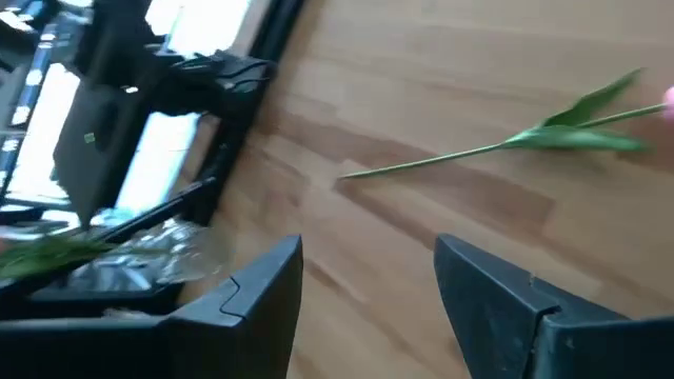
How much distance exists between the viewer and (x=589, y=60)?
0.282 meters

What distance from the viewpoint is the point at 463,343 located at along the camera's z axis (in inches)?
3.46

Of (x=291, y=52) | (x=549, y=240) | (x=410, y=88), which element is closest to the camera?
(x=549, y=240)

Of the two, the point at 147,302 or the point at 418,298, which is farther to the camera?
the point at 147,302

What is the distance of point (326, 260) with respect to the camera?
1.351 feet

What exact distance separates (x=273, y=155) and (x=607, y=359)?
49.9cm

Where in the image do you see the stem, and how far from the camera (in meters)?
(455,156), 0.339 meters

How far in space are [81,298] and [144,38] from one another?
0.385m

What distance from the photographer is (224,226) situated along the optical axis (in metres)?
0.559

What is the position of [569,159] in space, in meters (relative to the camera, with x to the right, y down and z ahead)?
(0.184, -0.025, 0.277)

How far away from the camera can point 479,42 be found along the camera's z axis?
0.347 meters

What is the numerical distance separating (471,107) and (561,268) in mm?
166

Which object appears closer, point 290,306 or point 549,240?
point 290,306

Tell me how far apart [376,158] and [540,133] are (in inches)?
6.69

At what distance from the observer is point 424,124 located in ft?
1.205

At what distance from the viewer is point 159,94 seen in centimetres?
46.8

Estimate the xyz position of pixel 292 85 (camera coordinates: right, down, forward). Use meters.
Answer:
(-0.079, -0.160, 0.526)

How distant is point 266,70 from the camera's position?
0.546 m
